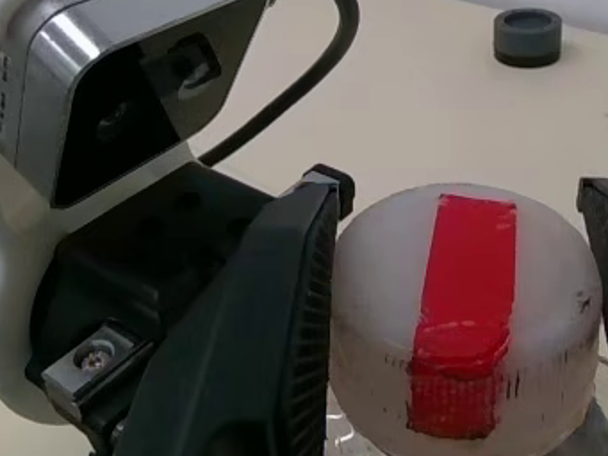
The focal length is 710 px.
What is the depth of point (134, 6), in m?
0.11
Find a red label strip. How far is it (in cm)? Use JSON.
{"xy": [471, 271], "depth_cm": 8.8}
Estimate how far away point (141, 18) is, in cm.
10.7
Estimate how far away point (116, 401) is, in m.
0.14
